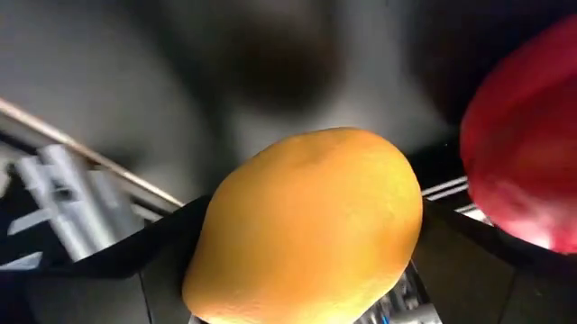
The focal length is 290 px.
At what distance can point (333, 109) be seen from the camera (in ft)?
0.448

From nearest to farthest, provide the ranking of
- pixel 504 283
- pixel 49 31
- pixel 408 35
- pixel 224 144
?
pixel 504 283, pixel 49 31, pixel 408 35, pixel 224 144

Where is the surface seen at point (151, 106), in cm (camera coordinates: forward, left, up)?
(11.7, 5.4, 2.3)

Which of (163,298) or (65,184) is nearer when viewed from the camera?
(163,298)

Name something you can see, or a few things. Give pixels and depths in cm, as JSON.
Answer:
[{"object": "red pepper", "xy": [528, 171], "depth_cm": 8.5}, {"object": "orange citrus fruit", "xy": [306, 224], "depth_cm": 6.8}]

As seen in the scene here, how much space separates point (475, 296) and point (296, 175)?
0.053 meters

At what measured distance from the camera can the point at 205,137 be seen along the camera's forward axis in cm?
13.8

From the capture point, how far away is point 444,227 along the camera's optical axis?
0.080 meters

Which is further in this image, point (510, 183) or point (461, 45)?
point (461, 45)

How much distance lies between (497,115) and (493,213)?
0.034 meters

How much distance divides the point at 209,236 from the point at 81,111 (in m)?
0.079

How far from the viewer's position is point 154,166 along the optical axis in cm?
14.8

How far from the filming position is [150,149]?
137 millimetres

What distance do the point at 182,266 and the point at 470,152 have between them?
0.107m

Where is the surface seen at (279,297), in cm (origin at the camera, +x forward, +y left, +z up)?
(6.7, 0.2, -3.1)

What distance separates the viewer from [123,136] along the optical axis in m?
0.127

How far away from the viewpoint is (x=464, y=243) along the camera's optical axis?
7.3cm

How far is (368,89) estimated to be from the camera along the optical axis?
5.14 inches
